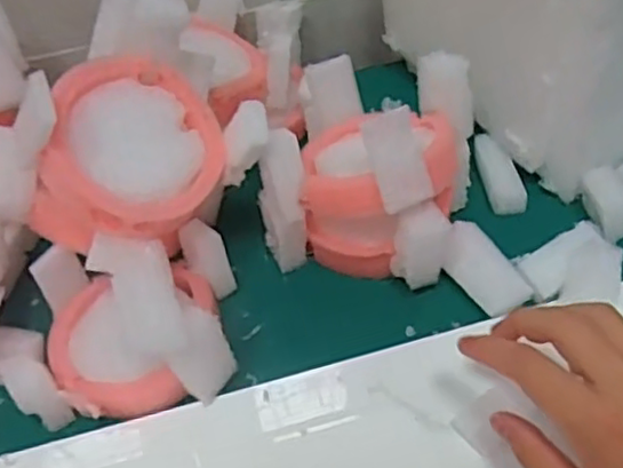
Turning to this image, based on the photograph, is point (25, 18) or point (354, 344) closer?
point (354, 344)

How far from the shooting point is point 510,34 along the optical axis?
479 mm

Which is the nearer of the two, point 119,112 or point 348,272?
point 119,112

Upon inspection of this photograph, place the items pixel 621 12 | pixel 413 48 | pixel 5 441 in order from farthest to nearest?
pixel 413 48 > pixel 5 441 > pixel 621 12

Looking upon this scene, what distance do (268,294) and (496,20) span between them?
23.5 cm

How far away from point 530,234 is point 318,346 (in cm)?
17.6

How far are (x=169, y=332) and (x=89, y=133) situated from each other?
118 millimetres

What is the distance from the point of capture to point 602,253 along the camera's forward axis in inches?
18.28

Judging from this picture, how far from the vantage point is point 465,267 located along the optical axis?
1.588ft

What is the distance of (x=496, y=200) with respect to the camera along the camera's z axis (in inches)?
20.76

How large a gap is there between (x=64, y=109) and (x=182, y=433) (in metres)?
0.192

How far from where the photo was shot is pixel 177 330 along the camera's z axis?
404 mm

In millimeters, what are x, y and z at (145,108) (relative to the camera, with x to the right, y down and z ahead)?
(-95, -73, 446)

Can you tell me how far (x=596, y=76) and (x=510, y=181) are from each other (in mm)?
96

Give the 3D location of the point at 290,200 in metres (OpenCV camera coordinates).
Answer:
(-0.012, -0.020, 0.457)

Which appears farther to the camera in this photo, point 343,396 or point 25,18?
point 25,18

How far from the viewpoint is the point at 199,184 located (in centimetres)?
44.6

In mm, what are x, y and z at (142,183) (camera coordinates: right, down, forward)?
(-93, -28, 428)

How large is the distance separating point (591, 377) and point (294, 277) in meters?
0.234

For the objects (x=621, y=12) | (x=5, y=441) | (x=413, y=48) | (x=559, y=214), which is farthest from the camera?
(x=413, y=48)

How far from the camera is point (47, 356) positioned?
46.5 centimetres

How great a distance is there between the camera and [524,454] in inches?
13.91

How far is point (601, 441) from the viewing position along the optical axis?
0.309m
